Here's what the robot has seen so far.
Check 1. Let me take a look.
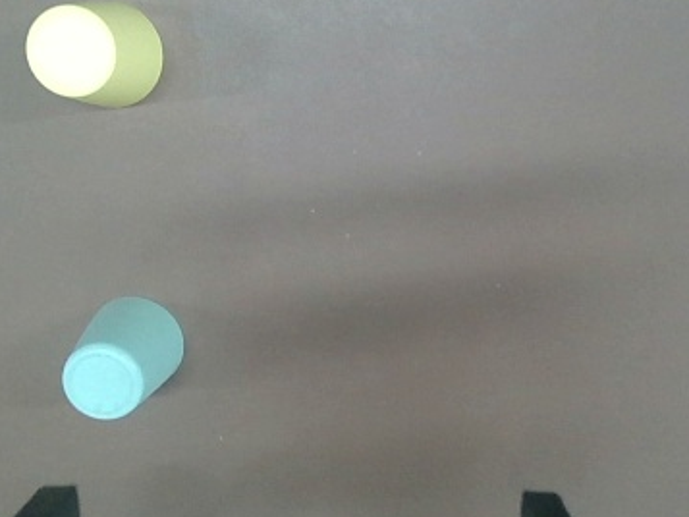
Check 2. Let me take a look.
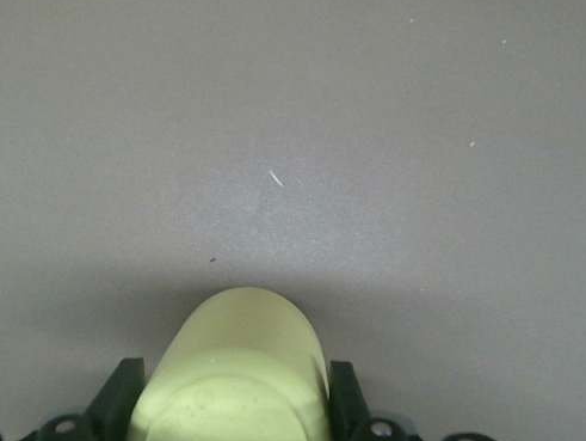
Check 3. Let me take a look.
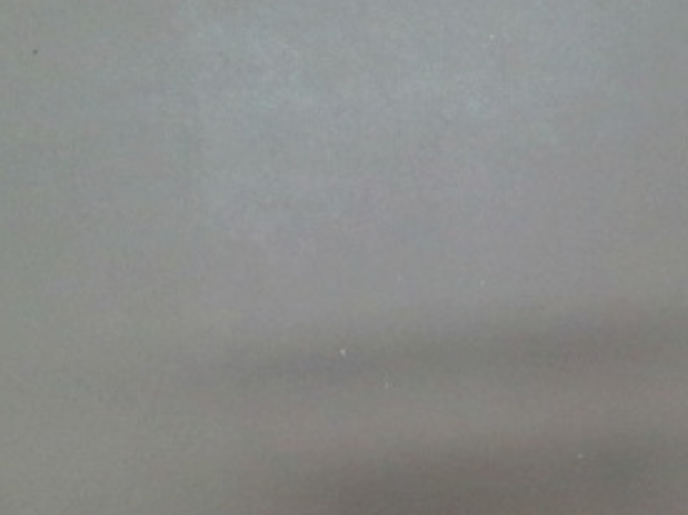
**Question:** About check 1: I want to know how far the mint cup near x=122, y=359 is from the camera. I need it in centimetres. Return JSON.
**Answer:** {"estimate_cm": 50.2}

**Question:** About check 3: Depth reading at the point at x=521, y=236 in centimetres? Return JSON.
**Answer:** {"estimate_cm": 55.7}

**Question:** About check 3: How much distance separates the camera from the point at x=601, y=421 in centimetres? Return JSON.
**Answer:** {"estimate_cm": 56.0}

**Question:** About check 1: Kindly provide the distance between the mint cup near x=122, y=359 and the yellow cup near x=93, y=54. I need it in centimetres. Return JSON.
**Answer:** {"estimate_cm": 19.8}

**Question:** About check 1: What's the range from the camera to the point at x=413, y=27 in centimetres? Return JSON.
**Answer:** {"estimate_cm": 53.4}

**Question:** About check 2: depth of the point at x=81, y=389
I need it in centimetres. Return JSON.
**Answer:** {"estimate_cm": 20.0}

